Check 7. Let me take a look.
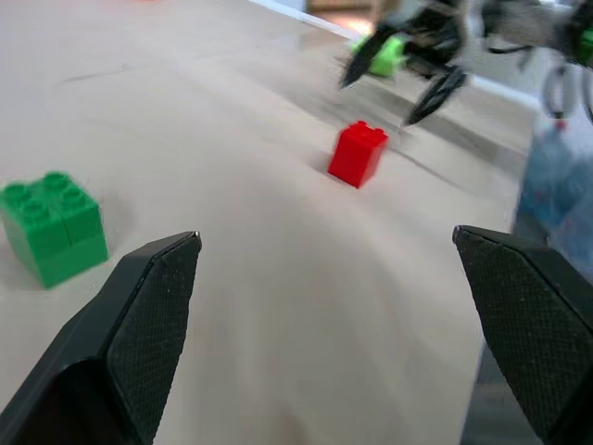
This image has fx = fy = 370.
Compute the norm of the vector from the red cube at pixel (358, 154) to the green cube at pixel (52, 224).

8.0 in

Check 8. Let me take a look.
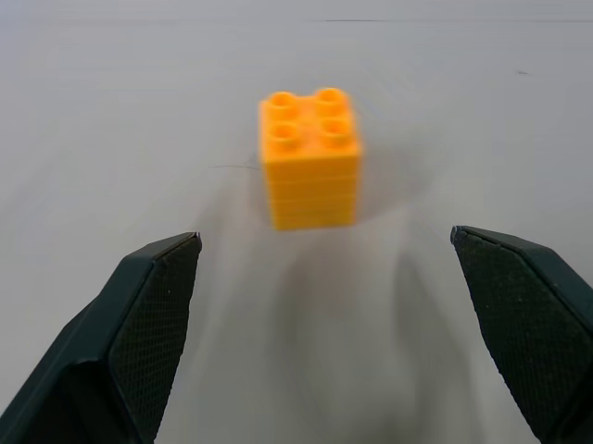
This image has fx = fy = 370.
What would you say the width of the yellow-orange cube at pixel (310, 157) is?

1.2 in

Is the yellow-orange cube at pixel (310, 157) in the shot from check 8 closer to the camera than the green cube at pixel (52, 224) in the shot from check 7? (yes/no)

yes

